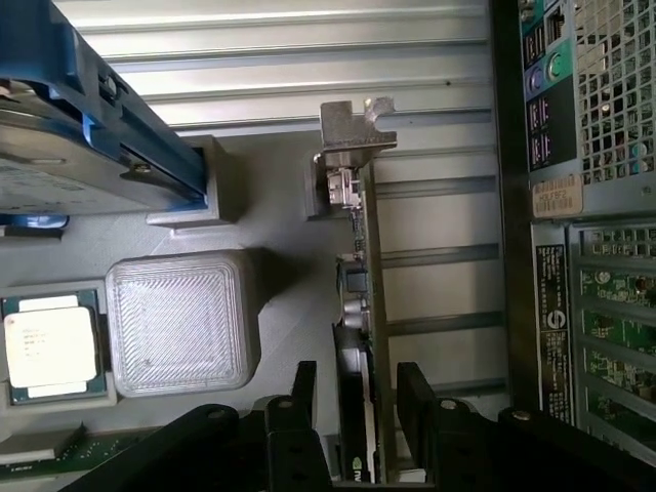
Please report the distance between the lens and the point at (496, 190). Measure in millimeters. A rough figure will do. 230 millimetres
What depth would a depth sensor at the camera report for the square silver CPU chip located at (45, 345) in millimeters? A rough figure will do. 197 millimetres
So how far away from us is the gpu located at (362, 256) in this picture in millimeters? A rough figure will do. 151 millimetres
